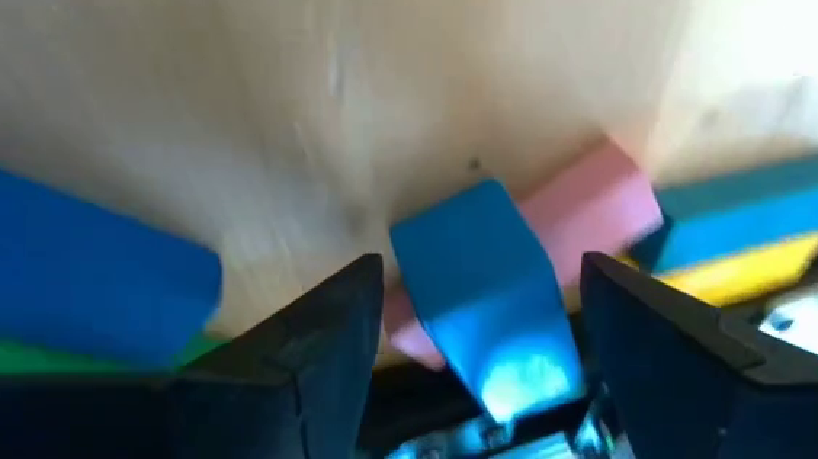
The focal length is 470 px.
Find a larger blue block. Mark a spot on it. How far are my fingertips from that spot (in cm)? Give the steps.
Where the fingertips would meet: pixel (489, 279), depth ≈ 10.9 cm
Larger blue block: pixel (84, 278), depth ≈ 8.5 cm
Forward = object depth - fingertip depth = 8.5 - 10.9 = -2.4 cm
Right of the fingertips ≈ -7.6 cm
Down from the fingertips ≈ -0.4 cm
Distance = √(forward² + right² + down²) = √((-2.4)² + (-7.6)² + (-0.4)²) = 8.0 cm
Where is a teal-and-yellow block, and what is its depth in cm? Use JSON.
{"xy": [746, 220], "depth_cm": 14.3}
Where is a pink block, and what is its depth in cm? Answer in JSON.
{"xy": [608, 212], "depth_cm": 12.1}
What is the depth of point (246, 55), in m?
0.085
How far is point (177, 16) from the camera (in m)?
0.078
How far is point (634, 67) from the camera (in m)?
0.115
